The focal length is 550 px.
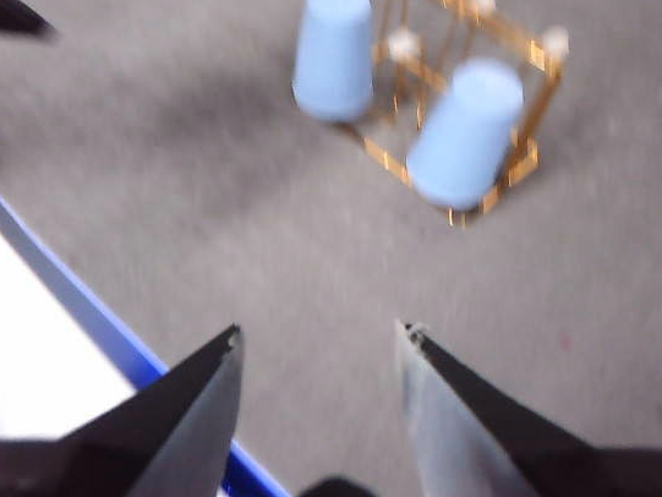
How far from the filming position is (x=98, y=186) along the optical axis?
552 millimetres

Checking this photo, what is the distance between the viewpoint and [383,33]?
2.131 feet

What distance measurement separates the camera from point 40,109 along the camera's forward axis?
597mm

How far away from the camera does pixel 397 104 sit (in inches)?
23.95

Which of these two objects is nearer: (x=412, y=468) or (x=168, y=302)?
(x=412, y=468)

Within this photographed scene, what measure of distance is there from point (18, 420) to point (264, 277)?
228mm

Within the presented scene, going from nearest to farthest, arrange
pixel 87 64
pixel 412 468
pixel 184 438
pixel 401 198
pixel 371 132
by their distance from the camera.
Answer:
pixel 184 438 < pixel 412 468 < pixel 401 198 < pixel 371 132 < pixel 87 64

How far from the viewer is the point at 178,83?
0.62m

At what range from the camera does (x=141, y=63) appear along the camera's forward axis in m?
0.63

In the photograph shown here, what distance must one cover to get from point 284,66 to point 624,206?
392 mm

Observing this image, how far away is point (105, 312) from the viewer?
1.610 feet

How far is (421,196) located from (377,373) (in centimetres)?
18.5

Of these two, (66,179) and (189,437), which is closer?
(189,437)

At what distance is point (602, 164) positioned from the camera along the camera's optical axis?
1.869ft

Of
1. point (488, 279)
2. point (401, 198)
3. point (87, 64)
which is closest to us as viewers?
point (488, 279)

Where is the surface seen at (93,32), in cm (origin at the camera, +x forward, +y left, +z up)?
(65.4, 28.3, 25.8)

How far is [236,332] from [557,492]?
7.6 centimetres

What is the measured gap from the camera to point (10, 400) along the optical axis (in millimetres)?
454

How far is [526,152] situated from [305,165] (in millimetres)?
231

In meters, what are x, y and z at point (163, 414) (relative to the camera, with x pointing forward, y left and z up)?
(0.087, 0.026, -0.026)

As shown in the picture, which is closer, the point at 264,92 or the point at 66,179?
the point at 66,179

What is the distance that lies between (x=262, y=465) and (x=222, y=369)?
36.4 centimetres

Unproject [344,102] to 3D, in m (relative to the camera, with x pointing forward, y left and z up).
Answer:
(0.529, -0.013, 0.142)
